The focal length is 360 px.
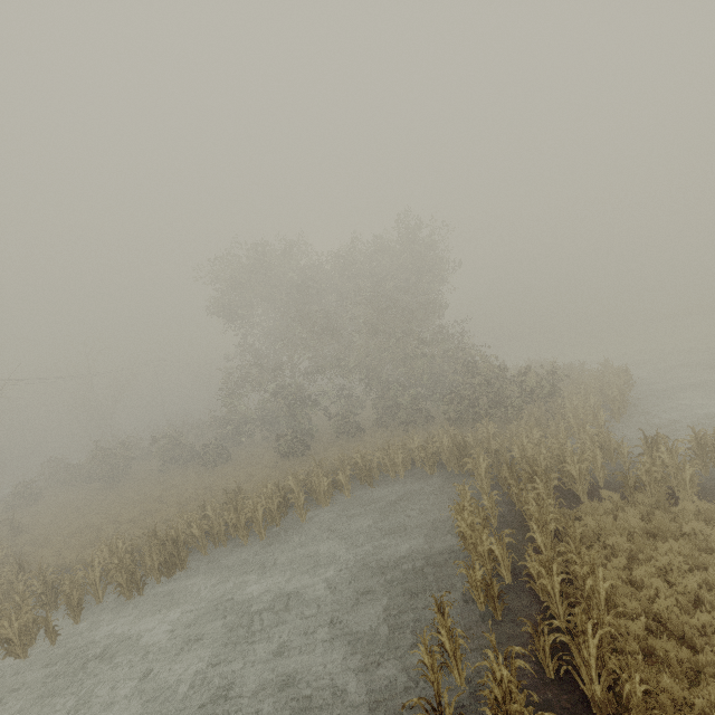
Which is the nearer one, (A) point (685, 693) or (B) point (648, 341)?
(A) point (685, 693)

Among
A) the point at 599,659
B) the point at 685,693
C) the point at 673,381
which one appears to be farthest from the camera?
the point at 673,381

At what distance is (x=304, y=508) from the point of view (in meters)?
17.4

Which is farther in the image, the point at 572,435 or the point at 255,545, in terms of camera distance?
the point at 572,435

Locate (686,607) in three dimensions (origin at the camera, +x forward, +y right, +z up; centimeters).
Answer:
(752, 692, -525)

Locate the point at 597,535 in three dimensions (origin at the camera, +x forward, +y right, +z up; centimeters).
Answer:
(1048, 703, -523)

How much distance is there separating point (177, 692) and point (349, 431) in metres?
20.6

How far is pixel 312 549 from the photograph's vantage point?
13695 mm

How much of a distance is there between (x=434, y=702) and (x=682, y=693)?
13.6ft

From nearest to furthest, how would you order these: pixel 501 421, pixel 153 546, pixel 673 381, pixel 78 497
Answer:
pixel 153 546 < pixel 501 421 < pixel 673 381 < pixel 78 497

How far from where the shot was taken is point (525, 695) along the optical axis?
20.0 feet

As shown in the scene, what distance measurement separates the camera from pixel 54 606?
13492 mm

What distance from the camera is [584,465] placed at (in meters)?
12.3

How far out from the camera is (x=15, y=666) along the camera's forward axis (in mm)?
11016

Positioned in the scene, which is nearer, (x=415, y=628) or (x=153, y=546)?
(x=415, y=628)

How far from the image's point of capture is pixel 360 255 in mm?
28688

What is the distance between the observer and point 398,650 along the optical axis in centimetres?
836

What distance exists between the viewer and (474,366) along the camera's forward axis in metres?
22.4

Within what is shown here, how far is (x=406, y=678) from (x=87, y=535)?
19.0 m

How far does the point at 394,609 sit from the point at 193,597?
24.3ft

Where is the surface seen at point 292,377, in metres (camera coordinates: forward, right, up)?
(31.80, -5.81, -1.74)
